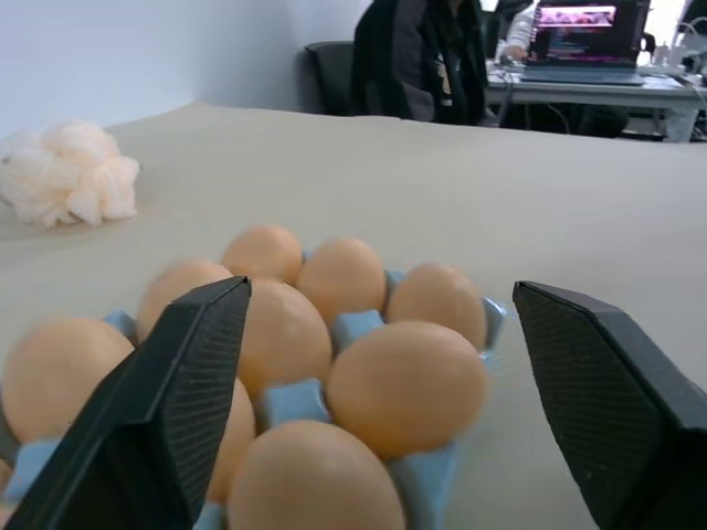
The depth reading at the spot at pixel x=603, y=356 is 2.7 inches.
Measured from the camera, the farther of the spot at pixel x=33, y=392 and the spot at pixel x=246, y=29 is the spot at pixel x=246, y=29.
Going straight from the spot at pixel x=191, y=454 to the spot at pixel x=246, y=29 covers 36.9 inches.
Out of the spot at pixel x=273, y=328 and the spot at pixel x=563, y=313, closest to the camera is the spot at pixel x=563, y=313.
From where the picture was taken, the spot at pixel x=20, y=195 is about 12.8 inches away.
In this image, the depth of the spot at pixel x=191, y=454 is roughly 2.7 inches.
